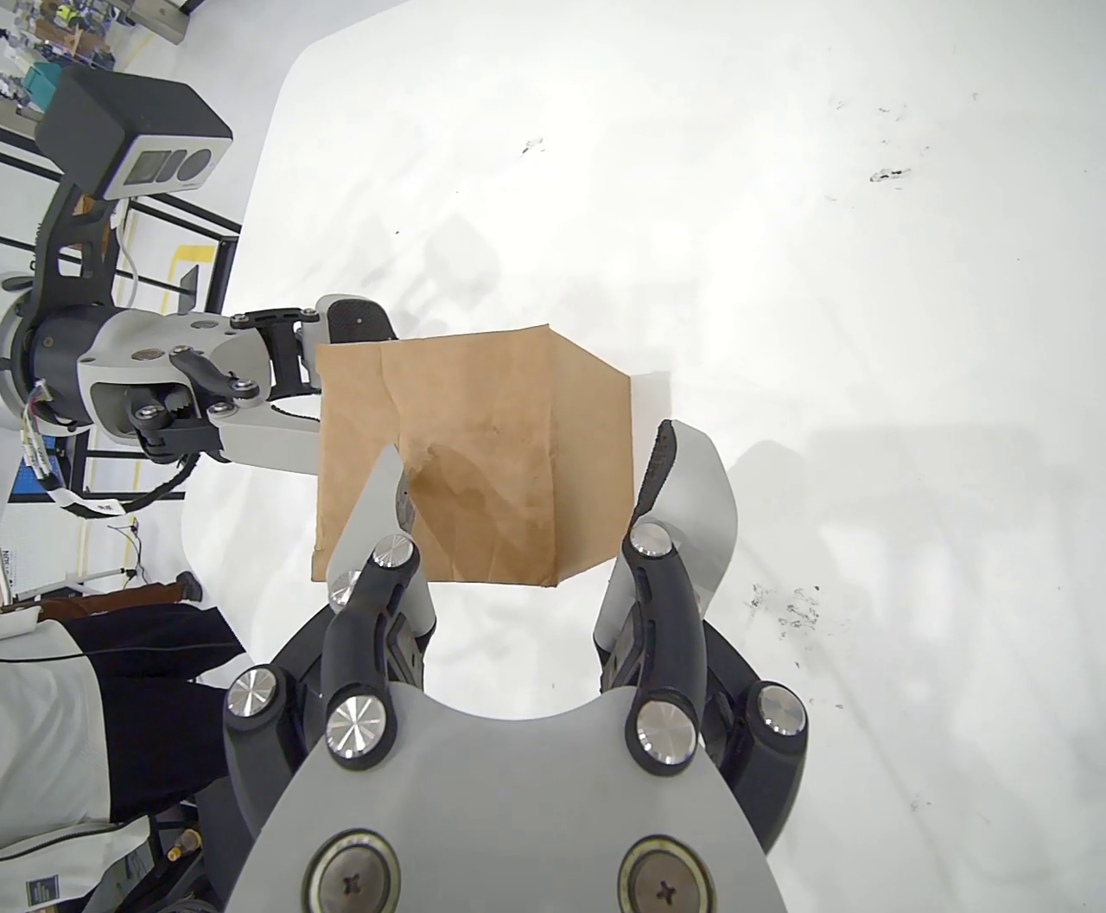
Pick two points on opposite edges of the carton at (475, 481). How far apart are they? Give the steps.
Actual size ≈ 7.5 cm
Edges: (473, 582), (479, 333)
Apparent size = √((479 - 473)² + (582 - 333)²) = 249 px
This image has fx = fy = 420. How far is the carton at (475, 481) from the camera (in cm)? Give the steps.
Distance from the camera = focal length · actual size / apparent size = 420 · 7.5 / 249 = 12.7 cm
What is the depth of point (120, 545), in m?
2.250
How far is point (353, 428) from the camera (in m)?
0.127
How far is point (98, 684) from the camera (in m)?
0.604
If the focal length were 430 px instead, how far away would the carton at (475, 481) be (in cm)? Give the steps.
Distance from the camera = focal length · actual size / apparent size = 430 · 7.5 / 249 = 13.0 cm
